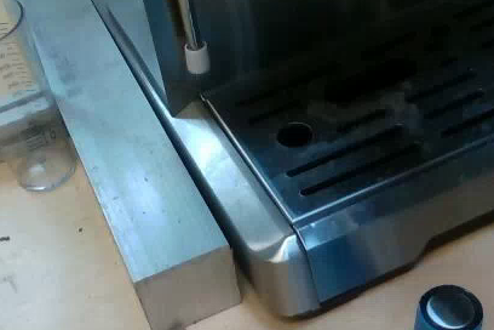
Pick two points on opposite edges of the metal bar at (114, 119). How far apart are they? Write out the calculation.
Actual size ~ 5.0 cm
Edges: (71, 138), (149, 105)
Size in the image = sqrt((149 - 71)**2 + (138 - 105)**2) = 85 px
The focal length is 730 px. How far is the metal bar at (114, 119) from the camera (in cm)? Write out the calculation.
Distance from the camera = focal length * actual size / size in the image = 730 * 5.0 / 85 = 42.9 cm
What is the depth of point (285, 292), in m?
0.360
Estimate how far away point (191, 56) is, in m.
0.393
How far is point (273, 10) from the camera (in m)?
0.401
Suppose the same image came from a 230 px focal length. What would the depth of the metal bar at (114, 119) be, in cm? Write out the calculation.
Distance from the camera = focal length * actual size / size in the image = 230 * 5.0 / 85 = 13.5 cm
